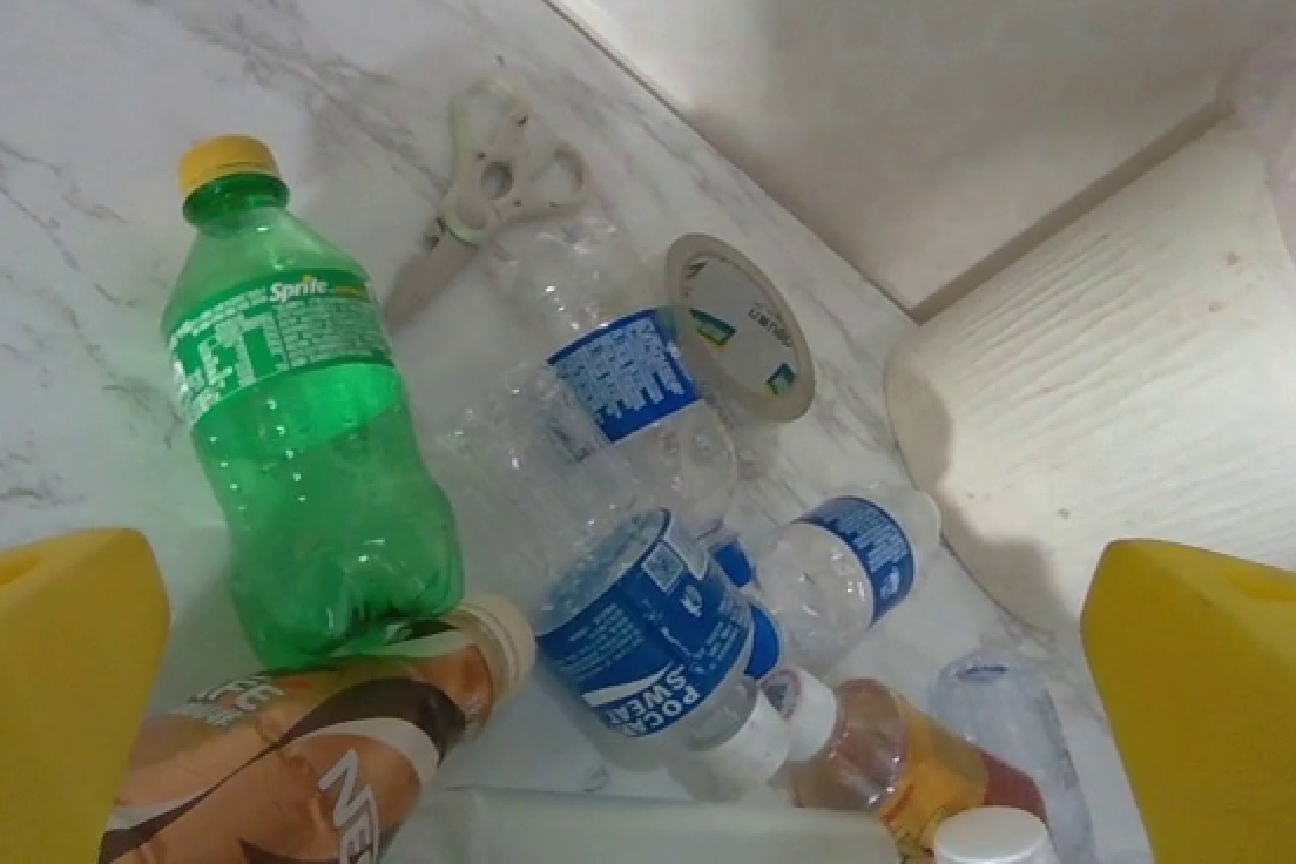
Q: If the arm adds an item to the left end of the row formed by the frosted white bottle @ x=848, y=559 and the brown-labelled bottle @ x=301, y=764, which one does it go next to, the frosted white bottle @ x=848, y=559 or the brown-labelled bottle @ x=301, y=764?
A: the brown-labelled bottle
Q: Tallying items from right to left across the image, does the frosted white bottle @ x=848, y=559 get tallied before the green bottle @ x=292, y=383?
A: yes
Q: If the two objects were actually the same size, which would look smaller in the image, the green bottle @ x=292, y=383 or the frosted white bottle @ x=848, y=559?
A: the frosted white bottle
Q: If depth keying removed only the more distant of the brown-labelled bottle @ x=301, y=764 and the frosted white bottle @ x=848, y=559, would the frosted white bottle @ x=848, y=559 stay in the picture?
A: no
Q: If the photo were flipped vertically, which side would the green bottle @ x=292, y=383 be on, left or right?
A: left
